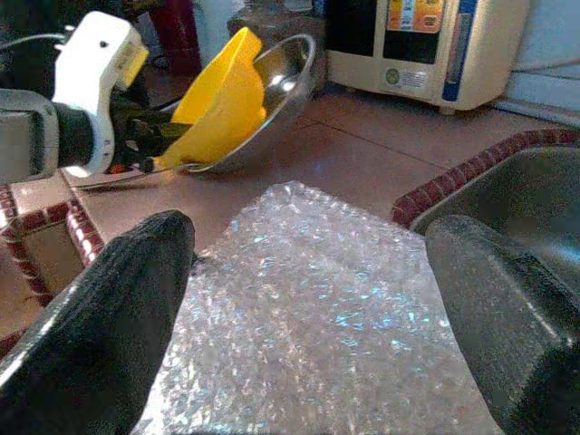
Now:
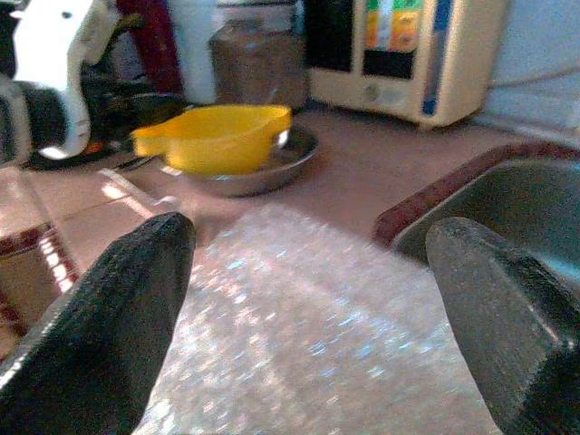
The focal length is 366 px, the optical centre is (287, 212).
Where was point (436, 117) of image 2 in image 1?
[457, 101]
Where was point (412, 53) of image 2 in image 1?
[436, 34]
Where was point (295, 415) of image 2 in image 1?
[318, 382]
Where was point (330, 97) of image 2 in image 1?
[350, 80]
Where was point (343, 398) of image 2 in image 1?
[364, 367]
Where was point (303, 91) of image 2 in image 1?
[322, 74]
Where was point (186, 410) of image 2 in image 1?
[211, 375]
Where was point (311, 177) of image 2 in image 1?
[330, 159]
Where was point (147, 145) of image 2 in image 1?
moved
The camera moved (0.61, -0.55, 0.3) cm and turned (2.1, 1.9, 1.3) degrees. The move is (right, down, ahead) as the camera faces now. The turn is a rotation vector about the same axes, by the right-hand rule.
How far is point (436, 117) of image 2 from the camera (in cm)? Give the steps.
Same point in image 1: (457, 101)
Lens distortion: small
Corrected for the turn = (457, 101) rotated by (-2.1, -1.9, -1.3) degrees = (438, 113)
Disparity in y = 113 - 117 = -4 px, too small to triangulate
Depth by eye ≈ 42.5 cm
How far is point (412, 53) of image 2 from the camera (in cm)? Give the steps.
Same point in image 1: (436, 34)
Lens distortion: small
Corrected for the turn = (436, 34) rotated by (-2.1, -1.9, -1.3) degrees = (416, 49)
Disparity in x = 416 - 412 = 4 px, too small to triangulate
Depth by eye ≈ 41.3 cm
